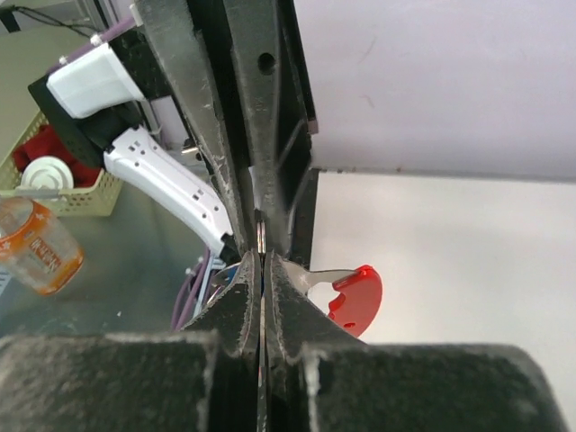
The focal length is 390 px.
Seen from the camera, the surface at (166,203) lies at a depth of 49 cm.
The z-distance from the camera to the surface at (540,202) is 68 cm.
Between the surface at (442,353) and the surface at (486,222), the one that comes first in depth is the surface at (442,353).
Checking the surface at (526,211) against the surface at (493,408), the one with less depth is the surface at (493,408).
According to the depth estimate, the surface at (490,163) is 76 cm from the camera.
